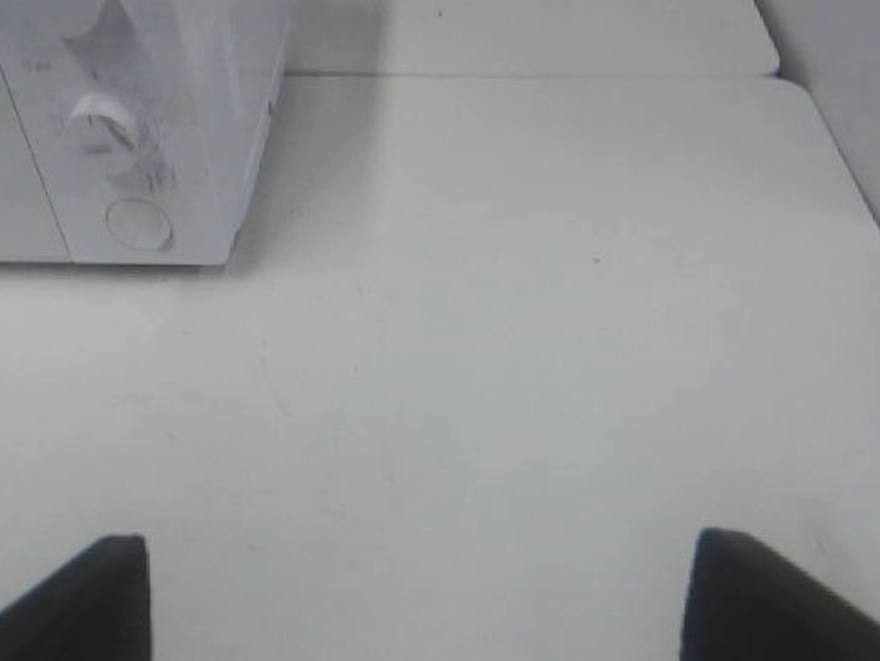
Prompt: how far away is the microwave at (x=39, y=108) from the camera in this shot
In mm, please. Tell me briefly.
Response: The photo places the microwave at a depth of 467mm.

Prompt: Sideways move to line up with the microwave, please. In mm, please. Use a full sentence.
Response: The lateral offset of the microwave from the gripper fingertips is 184mm to the left.

